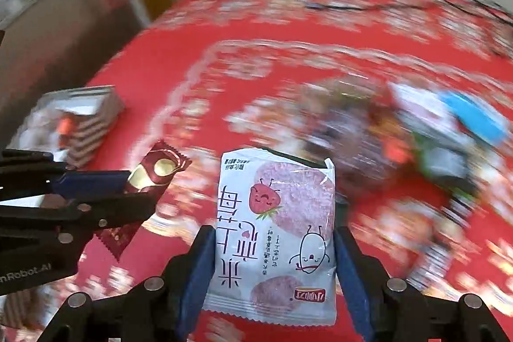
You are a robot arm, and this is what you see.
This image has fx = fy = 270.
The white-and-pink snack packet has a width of 50 mm.
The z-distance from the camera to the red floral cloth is 312 mm.
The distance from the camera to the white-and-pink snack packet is 109 mm.
